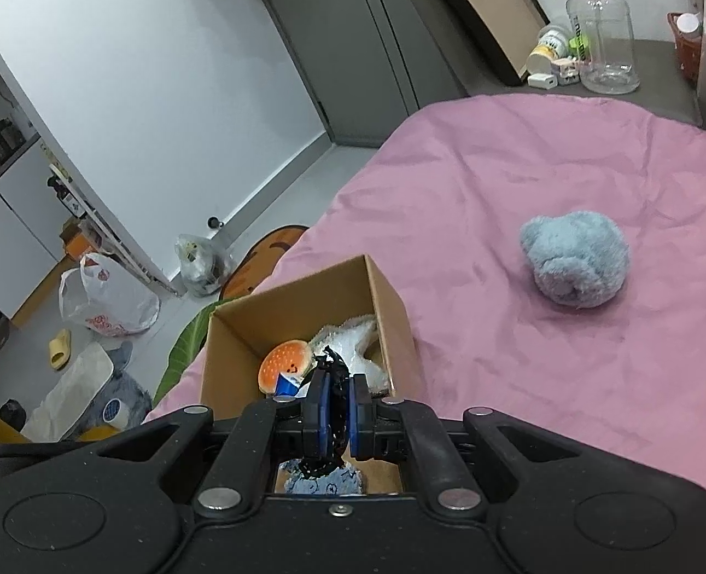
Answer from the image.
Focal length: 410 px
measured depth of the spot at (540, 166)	16.7 inches.
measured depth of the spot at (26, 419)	48.1 inches.
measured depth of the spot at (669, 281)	10.9 inches.
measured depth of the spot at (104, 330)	48.6 inches.
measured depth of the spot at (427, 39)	40.6 inches.
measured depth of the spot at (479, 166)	18.1 inches.
